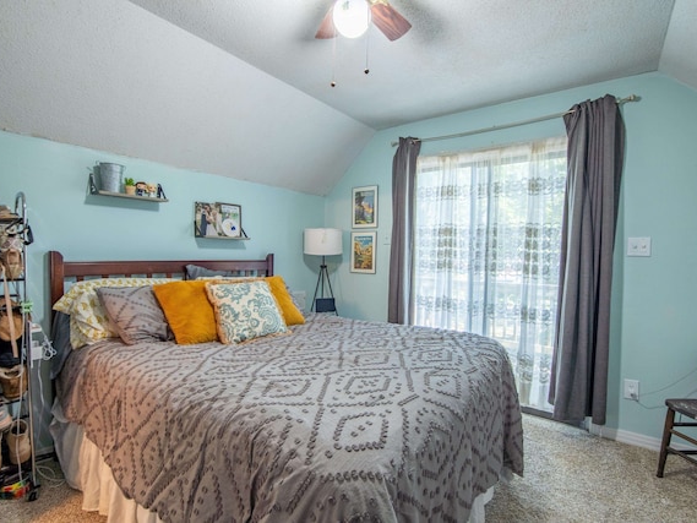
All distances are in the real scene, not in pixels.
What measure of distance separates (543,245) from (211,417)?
2.58m

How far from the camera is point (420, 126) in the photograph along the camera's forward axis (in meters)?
3.44

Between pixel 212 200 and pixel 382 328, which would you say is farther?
pixel 212 200

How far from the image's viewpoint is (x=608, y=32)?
1.97m

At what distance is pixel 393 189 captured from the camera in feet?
11.5

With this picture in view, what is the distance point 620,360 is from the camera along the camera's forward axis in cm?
250

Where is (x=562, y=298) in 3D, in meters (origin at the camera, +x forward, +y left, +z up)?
(2.59, -1.56, -0.27)

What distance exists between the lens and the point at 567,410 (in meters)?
2.58

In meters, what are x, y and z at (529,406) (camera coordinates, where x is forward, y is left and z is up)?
(2.85, -1.45, -1.16)

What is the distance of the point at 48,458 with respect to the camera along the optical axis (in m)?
2.19

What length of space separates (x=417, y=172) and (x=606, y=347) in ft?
6.79

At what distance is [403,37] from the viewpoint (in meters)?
2.07

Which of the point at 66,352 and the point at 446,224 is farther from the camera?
the point at 446,224

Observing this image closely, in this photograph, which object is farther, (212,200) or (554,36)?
(212,200)

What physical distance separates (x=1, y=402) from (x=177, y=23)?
2.14 m

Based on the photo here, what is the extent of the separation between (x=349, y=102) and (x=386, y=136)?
2.46 ft

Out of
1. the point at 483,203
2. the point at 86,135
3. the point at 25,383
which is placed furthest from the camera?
the point at 483,203

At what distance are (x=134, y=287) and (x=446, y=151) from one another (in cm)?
270

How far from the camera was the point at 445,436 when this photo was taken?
119 centimetres

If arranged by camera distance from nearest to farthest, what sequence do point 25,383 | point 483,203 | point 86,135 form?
point 25,383 < point 86,135 < point 483,203

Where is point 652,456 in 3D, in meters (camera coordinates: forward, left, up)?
(2.29, -1.96, -1.26)

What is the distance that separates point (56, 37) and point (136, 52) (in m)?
0.35

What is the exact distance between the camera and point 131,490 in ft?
4.63
